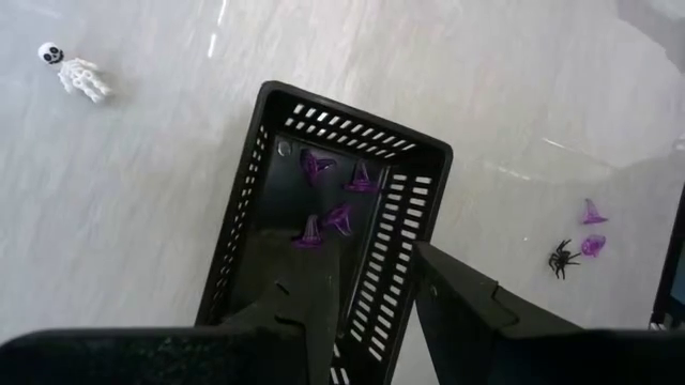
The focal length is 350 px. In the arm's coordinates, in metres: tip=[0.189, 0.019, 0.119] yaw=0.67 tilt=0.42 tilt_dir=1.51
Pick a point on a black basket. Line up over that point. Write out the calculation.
Black basket: pixel (321, 224)
Going straight down, the gripper lands at: (309, 217)
Error right in the image ≈ 0.008 m
Error up in the image ≈ -0.004 m
Image right, in the arm's axes = (cos(yaw), sin(yaw)) = (cos(0.67), sin(0.67)) = (0.784, 0.621)
Image up, in the arm's axes = (-sin(yaw), cos(yaw)) = (-0.621, 0.784)
Move = error right · image right + error up · image up = 0.008 · (0.784, 0.621) + (-0.004) · (-0.621, 0.784) = (0.009, 0.002) m
Target = tip + move = (0.189, 0.019) + (0.009, 0.002) = (0.198, 0.021) m
Length of the move = √(0.009² + 0.002²) = 0.009 m
Lined up before moving (within 0.02 m)? 0.009 < 0.02, so yes
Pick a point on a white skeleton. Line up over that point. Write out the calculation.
White skeleton: pixel (75, 73)
Going straight down, the gripper lands at: (309, 217)
Error right in the image ≈ -0.125 m
Error up in the image ≈ 0.081 m
Image right, in the arm's axes = (cos(yaw), sin(yaw)) = (cos(0.67), sin(0.67)) = (0.784, 0.621)
Image up, in the arm's axes = (-sin(yaw), cos(yaw)) = (-0.621, 0.784)
Move = error right · image right + error up · image up = -0.125 · (0.784, 0.621) + 0.081 · (-0.621, 0.784) = (-0.148, -0.014) m
Target = tip + move = (0.189, 0.019) + (-0.148, -0.014) = (0.041, 0.005) m
Length of the move = √((-0.148)² + (-0.014)²) = 0.149 m
Lined up before moving (within 0.02 m)? 0.149 ≥ 0.02, so no
